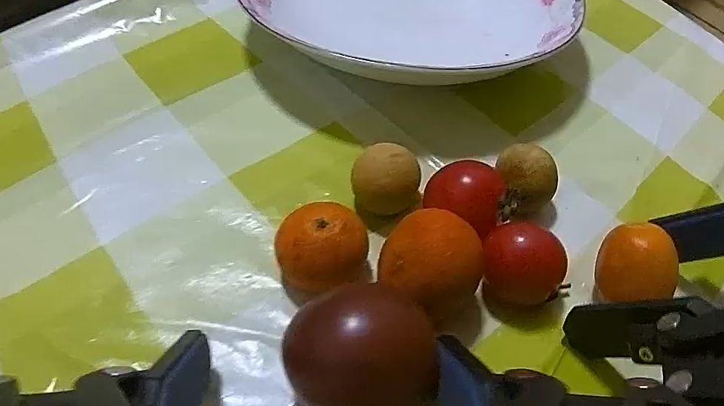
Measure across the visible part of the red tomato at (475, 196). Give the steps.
Physical span ≈ 2.5 cm
Opposite edges: (434, 174), (499, 209)
Span in pixels = sqrt((499 - 434)^2 + (209 - 174)^2) = 74 px
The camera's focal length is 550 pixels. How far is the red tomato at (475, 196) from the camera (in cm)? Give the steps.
Depth = focal length * physical span / span in pixels = 550 * 2.5 / 74 = 18.6 cm
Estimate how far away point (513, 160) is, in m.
0.19
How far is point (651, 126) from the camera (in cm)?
22.8
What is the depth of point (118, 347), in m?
0.17
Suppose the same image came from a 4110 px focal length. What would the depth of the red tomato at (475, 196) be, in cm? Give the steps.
Depth = focal length * physical span / span in pixels = 4110 * 2.5 / 74 = 138.9 cm
